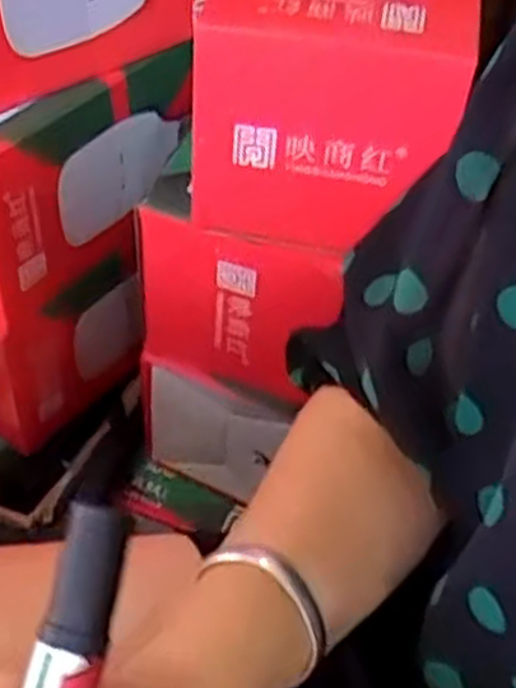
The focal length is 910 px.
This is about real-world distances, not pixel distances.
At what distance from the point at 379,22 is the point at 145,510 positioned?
40.5 centimetres

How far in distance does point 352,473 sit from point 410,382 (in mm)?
49

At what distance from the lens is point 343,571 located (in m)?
0.37

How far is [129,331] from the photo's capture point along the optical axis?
67.2 centimetres

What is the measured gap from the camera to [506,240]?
1.035 feet

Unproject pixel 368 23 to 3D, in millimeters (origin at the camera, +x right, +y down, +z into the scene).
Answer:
(51, -148, 421)

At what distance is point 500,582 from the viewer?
1.012 feet

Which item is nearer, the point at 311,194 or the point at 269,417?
the point at 311,194

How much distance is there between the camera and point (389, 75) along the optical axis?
0.42 metres

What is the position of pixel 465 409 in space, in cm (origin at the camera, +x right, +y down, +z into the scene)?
(7.7, 2.4, 34.9)

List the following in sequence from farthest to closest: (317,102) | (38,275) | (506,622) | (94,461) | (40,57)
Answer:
(94,461) → (38,275) → (40,57) → (317,102) → (506,622)

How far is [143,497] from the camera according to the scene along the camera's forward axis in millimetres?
685

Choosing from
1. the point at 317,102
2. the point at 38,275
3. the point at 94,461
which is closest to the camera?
the point at 317,102

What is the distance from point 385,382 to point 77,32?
282 mm

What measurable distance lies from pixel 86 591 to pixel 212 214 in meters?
0.30

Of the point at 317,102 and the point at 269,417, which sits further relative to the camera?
the point at 269,417

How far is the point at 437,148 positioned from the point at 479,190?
0.14m

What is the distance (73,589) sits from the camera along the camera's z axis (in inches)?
9.12

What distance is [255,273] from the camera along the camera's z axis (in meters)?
0.53

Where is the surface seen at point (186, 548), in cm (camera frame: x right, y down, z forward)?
(-3.6, 10.3, 46.1)

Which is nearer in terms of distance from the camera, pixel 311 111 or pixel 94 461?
pixel 311 111

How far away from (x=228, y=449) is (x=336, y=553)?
0.28 metres

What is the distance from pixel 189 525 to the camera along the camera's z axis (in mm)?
678
